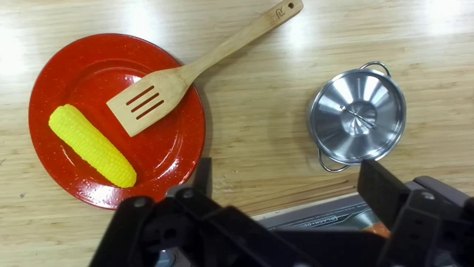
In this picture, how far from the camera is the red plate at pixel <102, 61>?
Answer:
approx. 382 millimeters
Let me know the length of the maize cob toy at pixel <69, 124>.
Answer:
approx. 145 millimeters
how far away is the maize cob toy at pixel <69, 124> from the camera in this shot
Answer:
approx. 369 millimeters
